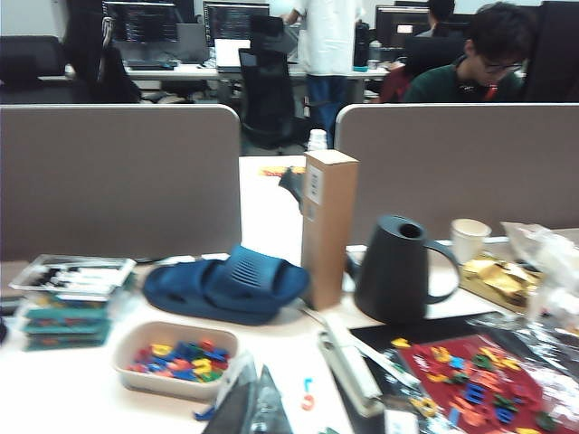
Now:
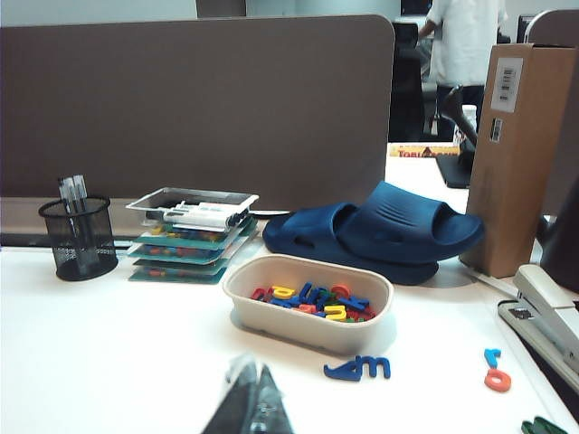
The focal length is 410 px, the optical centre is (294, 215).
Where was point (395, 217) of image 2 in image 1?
[246, 279]
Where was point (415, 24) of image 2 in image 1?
[281, 18]
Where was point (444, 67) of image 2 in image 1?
[310, 56]
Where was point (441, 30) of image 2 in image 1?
[306, 21]
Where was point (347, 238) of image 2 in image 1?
[211, 295]
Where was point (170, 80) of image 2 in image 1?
[39, 159]
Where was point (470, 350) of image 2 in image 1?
[295, 378]
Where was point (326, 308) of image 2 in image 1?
[194, 363]
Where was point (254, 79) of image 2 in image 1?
[122, 157]
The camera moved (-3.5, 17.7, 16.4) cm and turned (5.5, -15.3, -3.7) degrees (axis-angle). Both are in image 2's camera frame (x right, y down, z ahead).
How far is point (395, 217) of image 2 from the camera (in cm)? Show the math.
Same point in image 1: (246, 279)
Lens distortion: small
With the camera's turn undone = (246, 279) rotated by (-5.5, 15.3, 3.7) degrees = (351, 321)
Parallax in y = 321 - 217 = 104 px
Pixels from centre = 321 - 215 = 106 px
Depth = (focal length × move down - pixels from centre × move ahead) / parallax = (410 × 17.7 - 106 × 16.4) / 104 = (7257 - 1738.4) / 104 = 5518.6 / 104 = 53.1 cm
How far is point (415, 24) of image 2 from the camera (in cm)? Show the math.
Same point in image 1: (281, 18)
Lens distortion: small
With the camera's turn undone = (281, 18) rotated by (-5.5, 15.3, 3.7) degrees = (402, 62)
Parallax in y = 62 - 24 = 38 px
Pixels from centre = 62 - 215 = -153 px
Depth = (focal length × move down - pixels from centre × move ahead) / parallax = (410 × 17.7 - (-153) × 16.4) / 38 = (7257 - (-2509.2)) / 38 = 9766.2 / 38 = 257.0 cm
